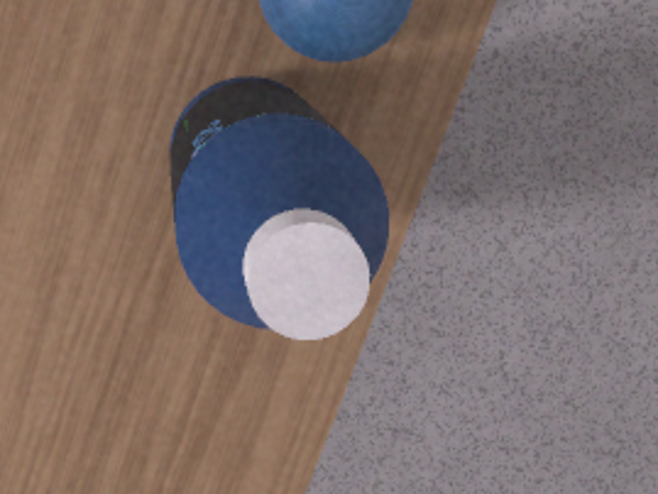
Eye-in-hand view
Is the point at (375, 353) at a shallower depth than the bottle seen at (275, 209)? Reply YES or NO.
NO
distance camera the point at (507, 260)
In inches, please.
16.4
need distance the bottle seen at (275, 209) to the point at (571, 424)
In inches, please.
9.6
